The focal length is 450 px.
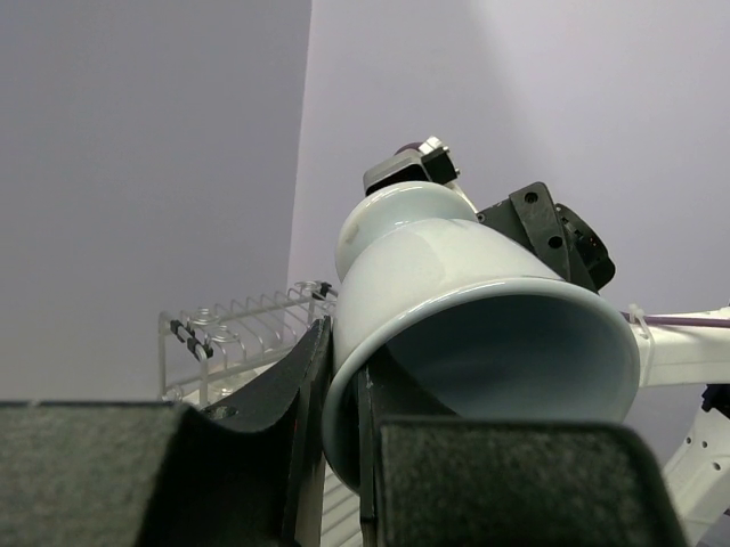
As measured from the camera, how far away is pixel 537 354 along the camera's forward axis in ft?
0.49

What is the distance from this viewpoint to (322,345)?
4.56 inches

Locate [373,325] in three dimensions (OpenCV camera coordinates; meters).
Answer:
(0.002, 0.012, 0.109)

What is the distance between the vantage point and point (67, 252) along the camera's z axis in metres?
0.59

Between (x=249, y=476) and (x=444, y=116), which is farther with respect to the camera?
(x=444, y=116)

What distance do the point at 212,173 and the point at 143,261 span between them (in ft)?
0.62

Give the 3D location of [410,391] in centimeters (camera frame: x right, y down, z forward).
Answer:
(0.9, 2.2, 8.7)

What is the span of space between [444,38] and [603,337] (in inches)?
29.44

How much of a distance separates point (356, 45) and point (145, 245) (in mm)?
522

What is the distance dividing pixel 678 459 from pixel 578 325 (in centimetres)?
47.1

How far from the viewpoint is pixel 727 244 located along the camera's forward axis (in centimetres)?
60.9

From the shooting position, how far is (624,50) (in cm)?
61.8

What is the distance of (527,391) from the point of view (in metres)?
0.15

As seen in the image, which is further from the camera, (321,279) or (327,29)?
(321,279)

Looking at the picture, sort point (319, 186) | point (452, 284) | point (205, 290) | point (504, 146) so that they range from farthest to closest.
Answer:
1. point (319, 186)
2. point (205, 290)
3. point (504, 146)
4. point (452, 284)

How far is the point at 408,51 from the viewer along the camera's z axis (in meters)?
0.78

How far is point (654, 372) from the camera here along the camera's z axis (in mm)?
381

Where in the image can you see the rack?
(229, 325)
